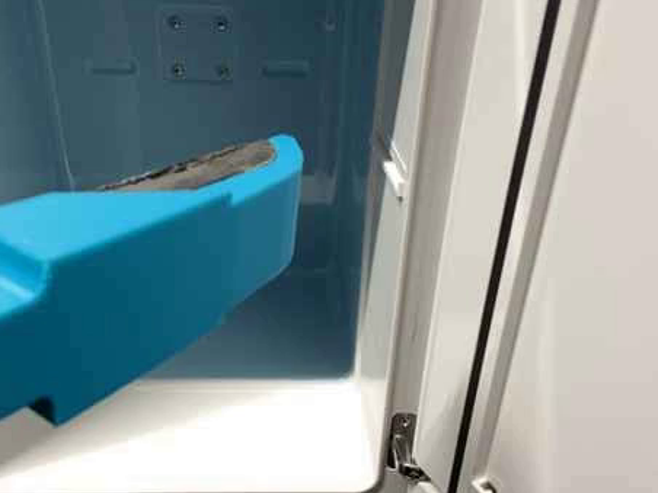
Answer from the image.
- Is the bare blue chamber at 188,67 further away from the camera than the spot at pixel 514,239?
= Yes
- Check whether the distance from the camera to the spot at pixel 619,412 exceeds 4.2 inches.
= Yes
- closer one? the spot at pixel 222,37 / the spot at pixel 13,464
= spot at pixel 13,464
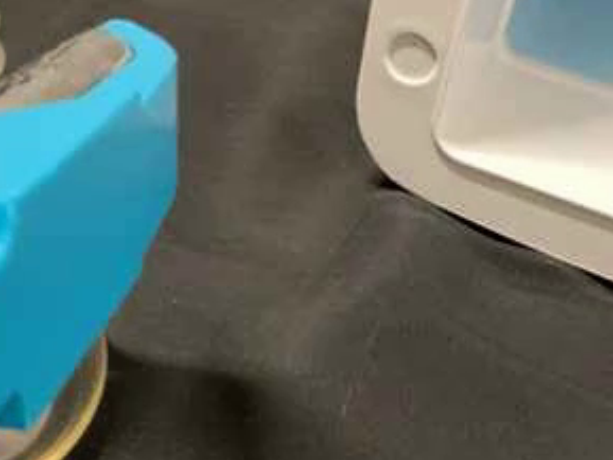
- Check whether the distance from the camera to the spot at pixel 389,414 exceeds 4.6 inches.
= Yes
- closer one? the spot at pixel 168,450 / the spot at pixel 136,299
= spot at pixel 168,450
